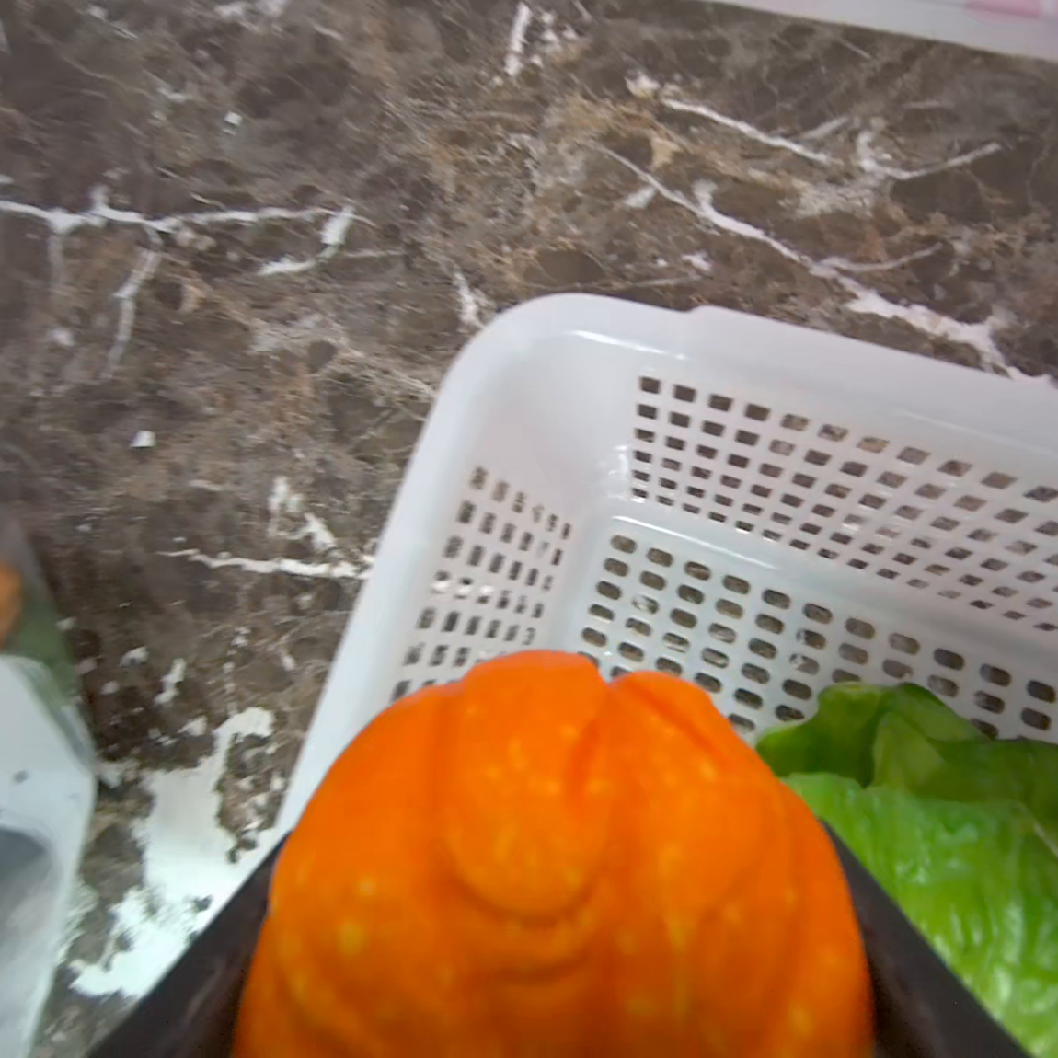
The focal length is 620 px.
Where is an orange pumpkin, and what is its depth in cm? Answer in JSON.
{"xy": [560, 879], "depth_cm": 6.1}
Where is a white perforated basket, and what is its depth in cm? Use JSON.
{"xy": [763, 508], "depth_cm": 21.5}
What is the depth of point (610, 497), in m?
0.247
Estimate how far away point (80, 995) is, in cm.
27.7
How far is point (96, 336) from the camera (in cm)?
33.6
